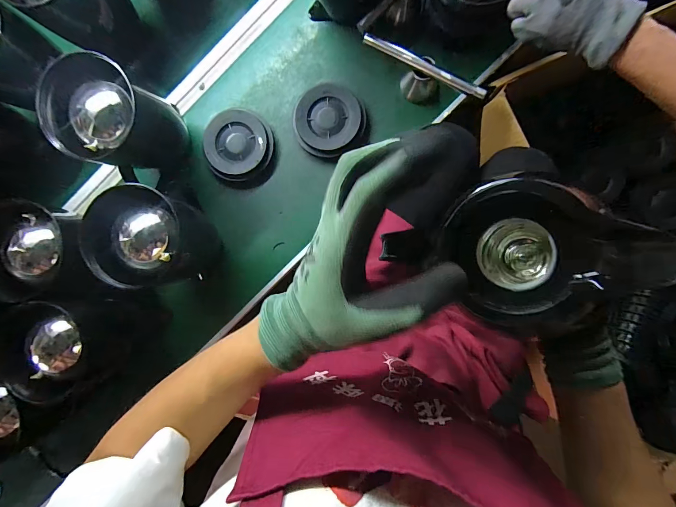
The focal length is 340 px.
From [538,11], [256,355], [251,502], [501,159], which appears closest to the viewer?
[251,502]

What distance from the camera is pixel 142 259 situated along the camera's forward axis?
45.5 cm

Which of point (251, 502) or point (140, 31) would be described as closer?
point (251, 502)

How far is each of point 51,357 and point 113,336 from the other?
0.304ft

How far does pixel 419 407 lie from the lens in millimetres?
289

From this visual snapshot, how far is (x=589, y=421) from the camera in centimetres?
33.2

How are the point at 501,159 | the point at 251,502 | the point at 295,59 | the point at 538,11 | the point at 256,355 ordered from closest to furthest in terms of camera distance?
the point at 251,502
the point at 256,355
the point at 538,11
the point at 501,159
the point at 295,59

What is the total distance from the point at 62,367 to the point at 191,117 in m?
0.436

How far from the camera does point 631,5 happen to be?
40.1 cm

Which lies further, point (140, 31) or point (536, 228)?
point (140, 31)

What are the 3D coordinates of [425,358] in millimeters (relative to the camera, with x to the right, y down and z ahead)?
(107, 128, 411)

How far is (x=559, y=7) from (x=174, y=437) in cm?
60.7

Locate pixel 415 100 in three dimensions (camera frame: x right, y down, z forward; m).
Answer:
(0.131, -0.259, 0.570)

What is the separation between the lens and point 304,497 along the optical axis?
0.610ft

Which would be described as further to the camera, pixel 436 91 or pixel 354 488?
pixel 436 91

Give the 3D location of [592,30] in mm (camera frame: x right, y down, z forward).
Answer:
(311, -273, 412)

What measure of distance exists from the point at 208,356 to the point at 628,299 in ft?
2.499

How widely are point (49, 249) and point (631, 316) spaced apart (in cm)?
96.8

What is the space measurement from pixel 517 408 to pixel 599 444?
5.12 inches

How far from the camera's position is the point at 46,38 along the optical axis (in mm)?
516

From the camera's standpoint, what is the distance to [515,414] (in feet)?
1.450

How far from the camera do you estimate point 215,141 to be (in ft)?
1.882

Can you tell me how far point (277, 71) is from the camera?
59.1cm
